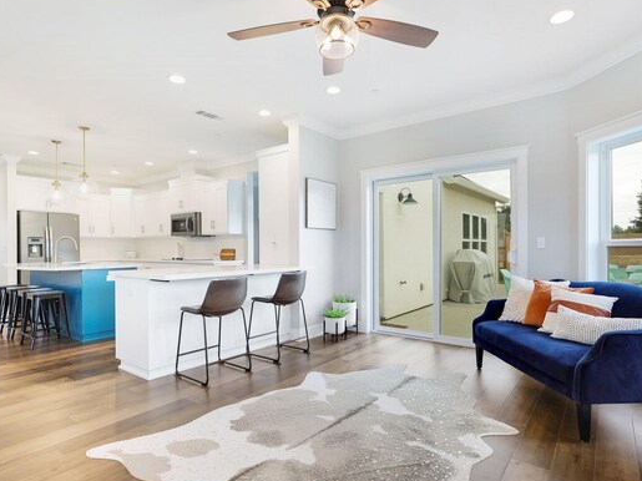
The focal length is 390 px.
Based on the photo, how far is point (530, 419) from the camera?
2.49 m

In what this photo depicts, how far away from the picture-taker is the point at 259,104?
14.4ft

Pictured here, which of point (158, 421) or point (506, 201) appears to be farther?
point (506, 201)

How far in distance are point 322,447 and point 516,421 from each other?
1.30 metres

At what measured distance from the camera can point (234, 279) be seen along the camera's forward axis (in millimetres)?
3433

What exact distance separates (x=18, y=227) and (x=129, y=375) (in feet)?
15.8

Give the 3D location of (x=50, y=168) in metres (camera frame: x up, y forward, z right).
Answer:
(1.37, 7.52, -5.20)

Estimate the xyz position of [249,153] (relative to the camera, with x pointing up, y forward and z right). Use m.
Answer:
(1.46, 6.60, -1.20)

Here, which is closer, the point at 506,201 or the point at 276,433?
the point at 276,433

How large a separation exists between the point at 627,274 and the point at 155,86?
4.71 meters

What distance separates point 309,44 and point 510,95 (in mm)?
2251

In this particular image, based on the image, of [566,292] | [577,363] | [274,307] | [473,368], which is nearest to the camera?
[577,363]

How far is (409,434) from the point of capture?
2299mm

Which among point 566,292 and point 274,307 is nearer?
point 566,292

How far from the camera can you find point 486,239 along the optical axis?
4.36 m

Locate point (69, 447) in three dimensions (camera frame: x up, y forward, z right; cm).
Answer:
(-118, 219, -143)

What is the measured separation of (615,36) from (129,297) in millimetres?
4621

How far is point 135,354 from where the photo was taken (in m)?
3.50

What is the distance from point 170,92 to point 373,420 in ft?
12.0

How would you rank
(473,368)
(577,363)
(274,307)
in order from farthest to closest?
1. (274,307)
2. (473,368)
3. (577,363)

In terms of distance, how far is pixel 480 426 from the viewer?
2391 millimetres

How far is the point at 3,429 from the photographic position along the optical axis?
243 cm

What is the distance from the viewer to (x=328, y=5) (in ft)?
7.04
